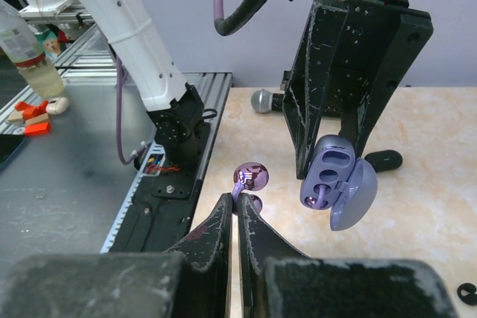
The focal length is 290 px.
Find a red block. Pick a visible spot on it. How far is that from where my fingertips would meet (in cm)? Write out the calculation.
Where the fingertips would meet: pixel (236, 200), depth ≈ 14.9 cm
Red block: pixel (36, 129), depth ≈ 64.8 cm
Forward = object depth − fingertip depth = 64.8 − 14.9 = 49.9 cm
Right of the fingertips ≈ -47.1 cm
Down from the fingertips ≈ -9.2 cm
Distance = √(forward² + right² + down²) = √(49.9² + (-47.1)² + (-9.2)²) = 69.2 cm
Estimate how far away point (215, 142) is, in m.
0.596
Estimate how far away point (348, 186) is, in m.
0.192
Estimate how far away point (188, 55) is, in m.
0.745
